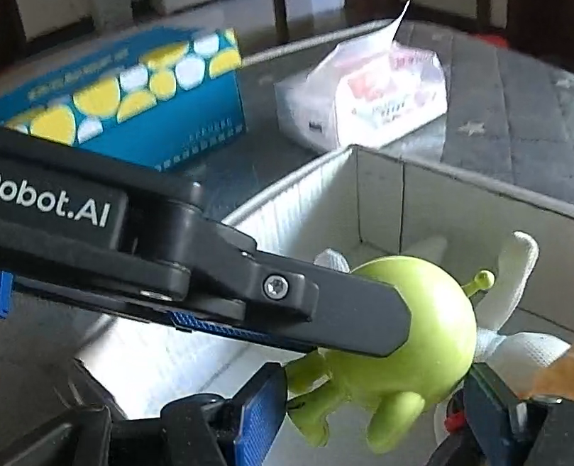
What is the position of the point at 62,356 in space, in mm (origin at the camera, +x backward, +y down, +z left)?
(-292, 72, 138)

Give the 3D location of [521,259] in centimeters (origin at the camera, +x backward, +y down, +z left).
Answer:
(-19.8, 1.0, -9.4)

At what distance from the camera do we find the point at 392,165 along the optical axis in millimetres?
272

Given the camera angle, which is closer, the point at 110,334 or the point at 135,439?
the point at 135,439

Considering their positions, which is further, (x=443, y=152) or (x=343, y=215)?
(x=443, y=152)

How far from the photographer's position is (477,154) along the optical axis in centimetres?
39.0

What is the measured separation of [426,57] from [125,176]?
38.6 cm

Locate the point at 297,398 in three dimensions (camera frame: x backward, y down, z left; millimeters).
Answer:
(-158, 51, -2)

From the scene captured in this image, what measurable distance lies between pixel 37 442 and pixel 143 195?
46 millimetres

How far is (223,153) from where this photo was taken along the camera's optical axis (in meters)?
0.453

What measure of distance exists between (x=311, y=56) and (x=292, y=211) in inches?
16.29

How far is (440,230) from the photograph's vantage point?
26.9 cm

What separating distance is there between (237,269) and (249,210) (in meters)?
0.144

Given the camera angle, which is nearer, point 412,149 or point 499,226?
point 499,226

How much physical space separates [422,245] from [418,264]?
124 millimetres

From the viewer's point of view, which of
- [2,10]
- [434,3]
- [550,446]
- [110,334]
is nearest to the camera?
[550,446]

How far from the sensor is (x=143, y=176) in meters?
0.085

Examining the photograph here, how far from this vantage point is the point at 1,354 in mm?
302

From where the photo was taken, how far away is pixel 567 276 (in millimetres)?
224

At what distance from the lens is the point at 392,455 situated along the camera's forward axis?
20.4 cm

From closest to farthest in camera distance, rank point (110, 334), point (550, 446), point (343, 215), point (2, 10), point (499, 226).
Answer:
point (550, 446)
point (110, 334)
point (499, 226)
point (343, 215)
point (2, 10)

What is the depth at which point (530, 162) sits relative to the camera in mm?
374

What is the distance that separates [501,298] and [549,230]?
0.048 m
